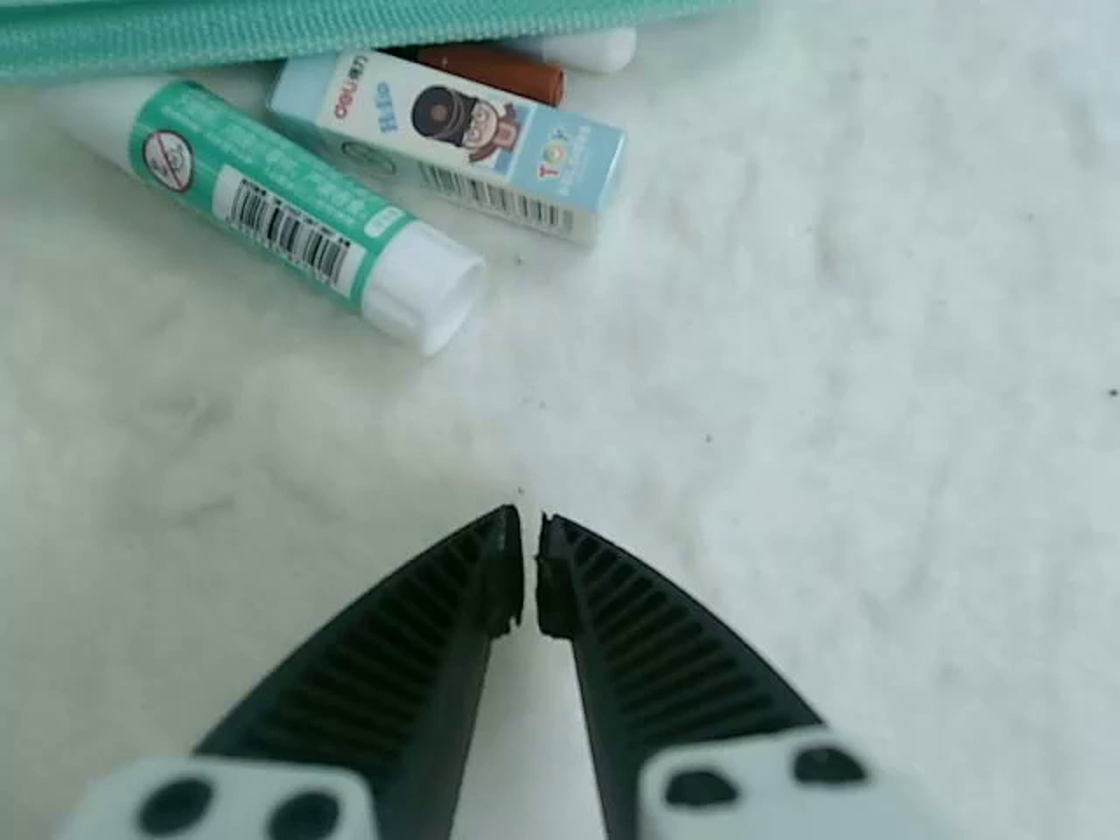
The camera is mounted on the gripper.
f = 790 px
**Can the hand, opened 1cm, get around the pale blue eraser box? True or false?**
false

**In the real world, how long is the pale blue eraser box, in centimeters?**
7.0cm

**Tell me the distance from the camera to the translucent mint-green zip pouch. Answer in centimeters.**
15.4cm

